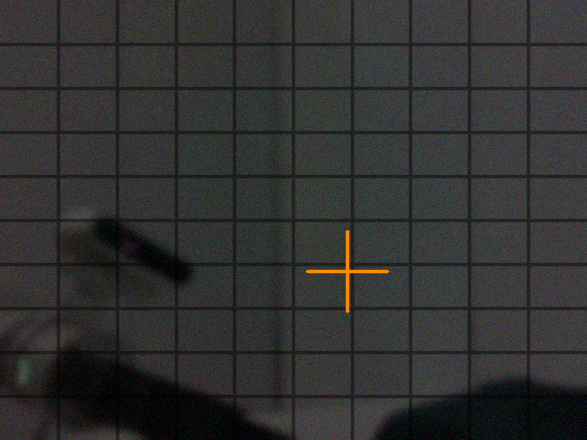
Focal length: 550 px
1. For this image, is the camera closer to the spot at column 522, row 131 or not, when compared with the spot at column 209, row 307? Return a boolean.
true
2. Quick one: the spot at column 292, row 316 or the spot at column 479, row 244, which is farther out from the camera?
The spot at column 292, row 316 is further away.
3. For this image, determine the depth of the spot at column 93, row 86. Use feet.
Somewhere near 4.4 ft.
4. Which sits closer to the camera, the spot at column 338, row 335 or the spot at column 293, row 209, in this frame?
The spot at column 338, row 335 is the nearer one.
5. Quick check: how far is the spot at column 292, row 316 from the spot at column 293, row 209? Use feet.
roughly 0.9 ft
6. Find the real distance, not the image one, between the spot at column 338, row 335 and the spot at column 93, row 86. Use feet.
Roughly 2.8 ft.
